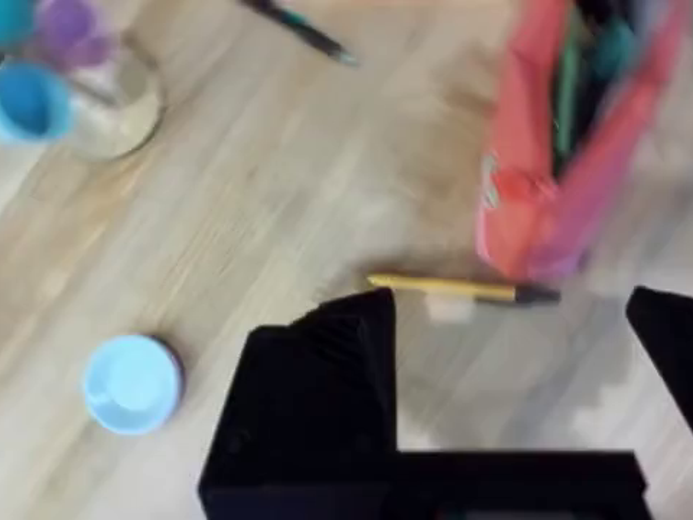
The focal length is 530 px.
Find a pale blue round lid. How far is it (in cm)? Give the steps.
Position in the image: (132, 382)
Edges: (132, 335), (132, 434)
Size in the image = 434 − 335 = 99 px
True size ≈ 7.8 cm
Depth = focal length × true size ÷ size in the image = 530 × 7.8 ÷ 99 = 41.8 cm
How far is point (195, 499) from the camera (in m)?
0.421
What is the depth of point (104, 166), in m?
0.458
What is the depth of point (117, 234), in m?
0.451
